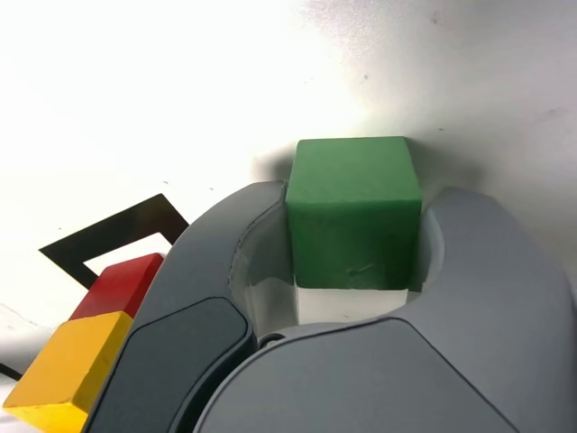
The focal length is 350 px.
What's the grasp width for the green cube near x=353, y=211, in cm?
3.8
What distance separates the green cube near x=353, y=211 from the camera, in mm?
100
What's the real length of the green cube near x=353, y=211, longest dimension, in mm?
53
